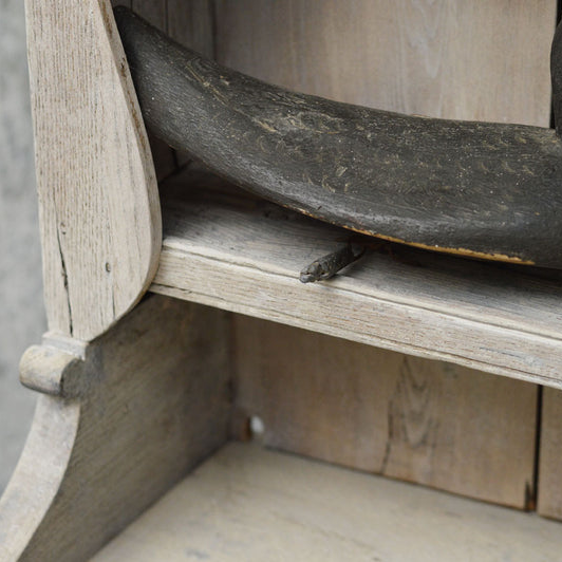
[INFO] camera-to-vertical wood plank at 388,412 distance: 33.4 inches
